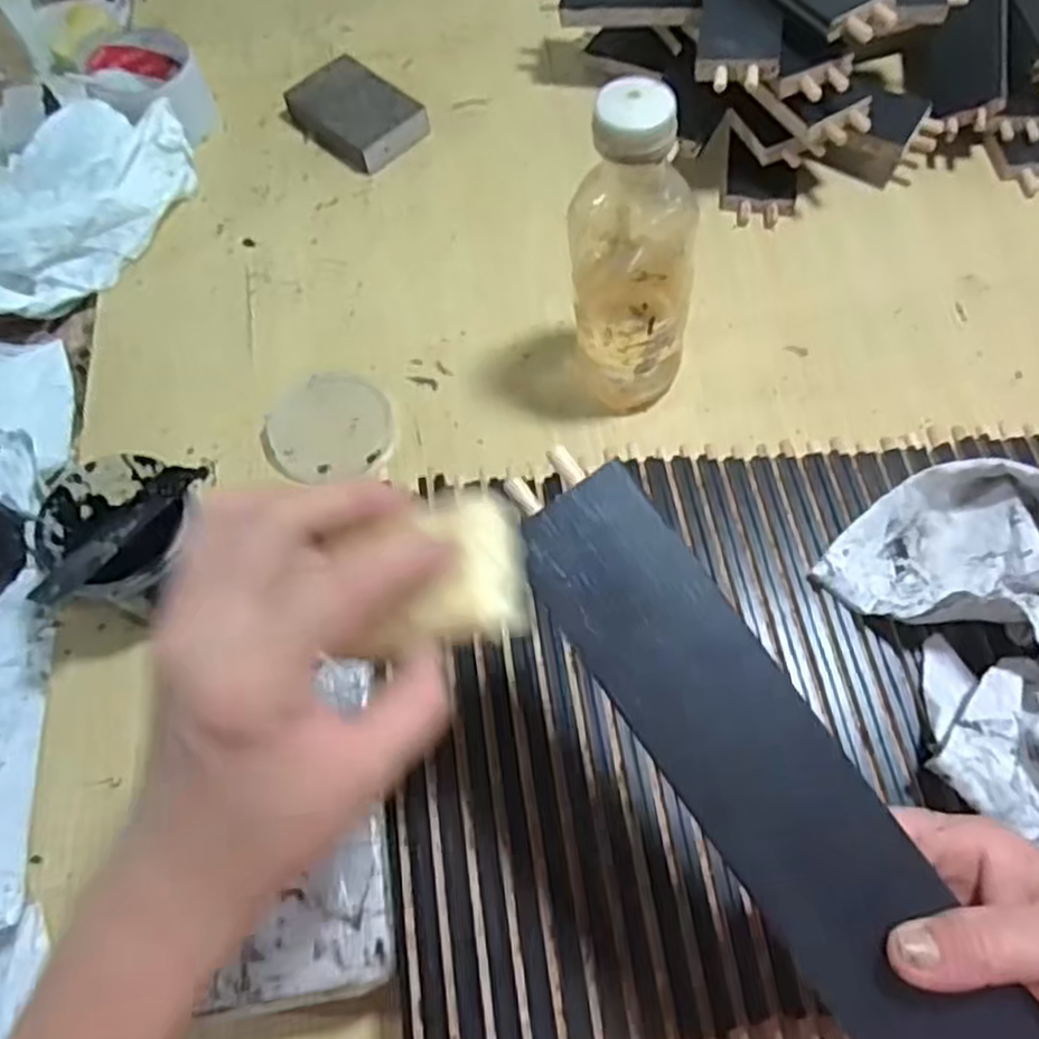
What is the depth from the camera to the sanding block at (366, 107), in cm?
66.5
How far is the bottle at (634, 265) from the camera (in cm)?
47.4
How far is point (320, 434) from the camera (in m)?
0.541
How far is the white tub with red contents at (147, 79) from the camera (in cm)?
65.0
